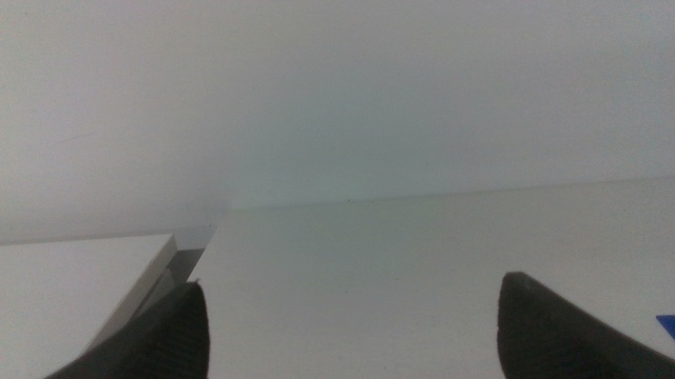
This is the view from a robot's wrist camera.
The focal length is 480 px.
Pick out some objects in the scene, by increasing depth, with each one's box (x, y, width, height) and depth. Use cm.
- white table: [192, 182, 483, 197]; 46.4 cm
- white table: [0, 235, 176, 143]; 50.9 cm

